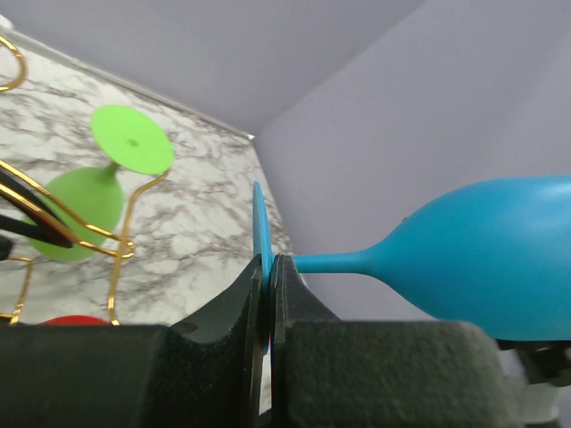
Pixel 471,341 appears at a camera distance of 3.3 centimetres.
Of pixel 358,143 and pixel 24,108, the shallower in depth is pixel 24,108.
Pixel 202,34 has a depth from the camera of 74.7 centimetres.
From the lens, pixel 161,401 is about 3.1 centimetres away.
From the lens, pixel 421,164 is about 85.7 centimetres away.
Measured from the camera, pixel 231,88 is 92.3 centimetres away.
